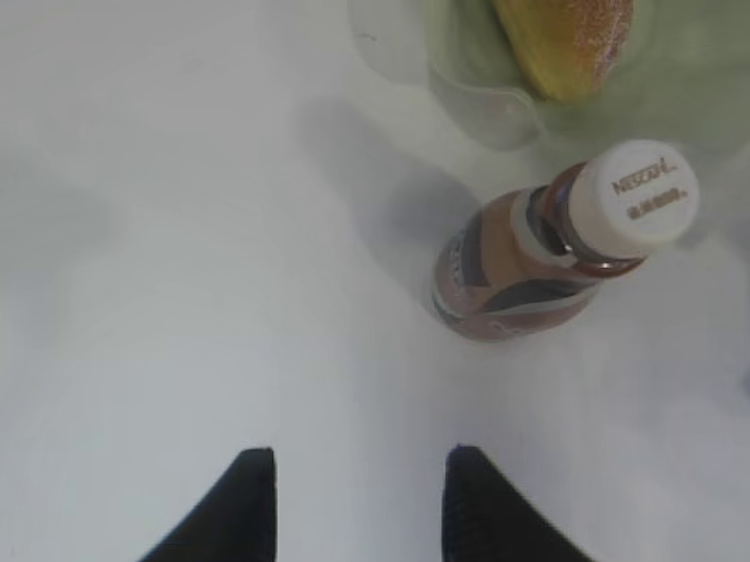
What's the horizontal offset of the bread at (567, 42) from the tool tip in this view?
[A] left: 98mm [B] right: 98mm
[B] right: 98mm
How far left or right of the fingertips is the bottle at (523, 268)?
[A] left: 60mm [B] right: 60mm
[B] right: 60mm
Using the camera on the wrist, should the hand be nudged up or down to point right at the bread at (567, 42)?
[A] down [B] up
[B] up
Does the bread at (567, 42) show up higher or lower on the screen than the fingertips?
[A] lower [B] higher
[B] higher
